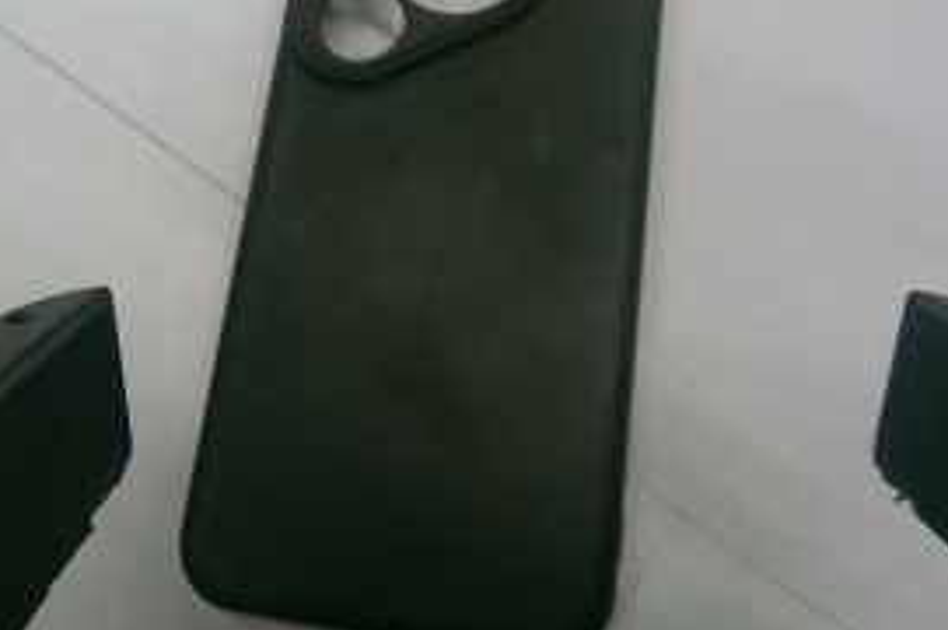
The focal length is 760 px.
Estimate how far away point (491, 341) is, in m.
0.141
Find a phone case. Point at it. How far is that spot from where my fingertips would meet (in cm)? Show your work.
Where the fingertips would meet: pixel (489, 320), depth ≈ 11.2 cm
Phone case: pixel (442, 260), depth ≈ 14.5 cm
Forward = object depth - fingertip depth = 14.5 - 11.2 = 3.3 cm
Right of the fingertips ≈ -0.6 cm
Down from the fingertips ≈ -0.9 cm
Total distance = √(forward² + right² + down²) = √(3.3² + (-0.6)² + (-0.9)²) = 3.5 cm
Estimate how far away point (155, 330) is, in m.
0.155
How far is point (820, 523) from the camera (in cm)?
13.5
